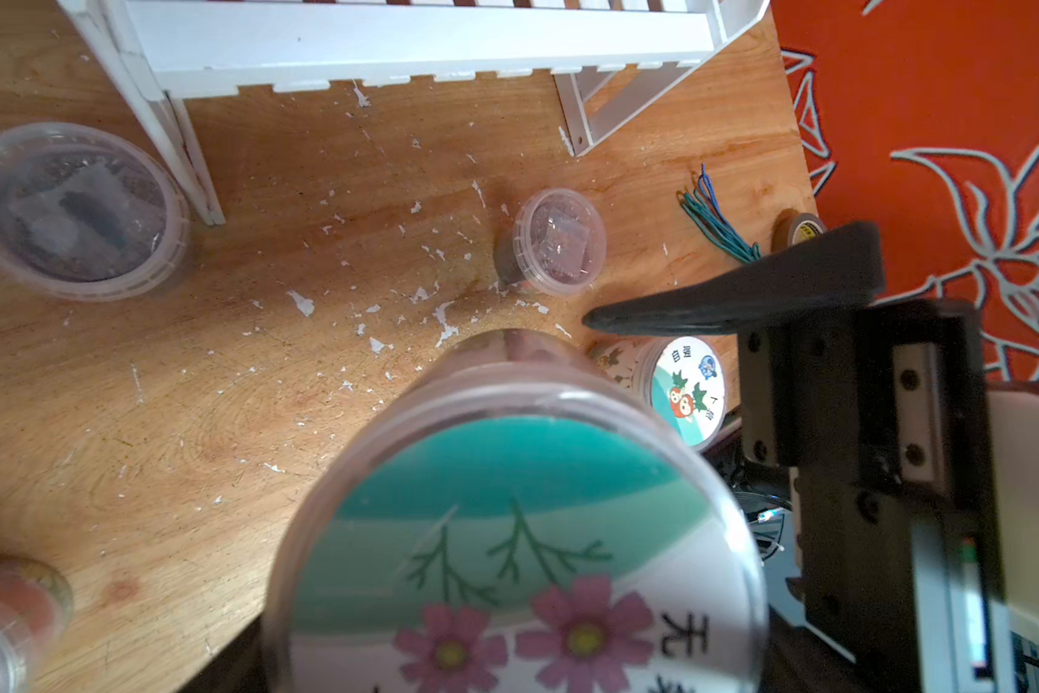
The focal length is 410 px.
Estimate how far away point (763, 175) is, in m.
0.496
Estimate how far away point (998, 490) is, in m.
0.101
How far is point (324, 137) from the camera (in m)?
0.275
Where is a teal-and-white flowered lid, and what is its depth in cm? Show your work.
Position in the image: (519, 555)
Edges: (300, 571), (746, 571)
Span in the image = 746 - 300 = 446 px
True span ~ 6.9 cm
Depth = focal length * true span / span in the image = 410 * 6.9 / 446 = 6.3 cm
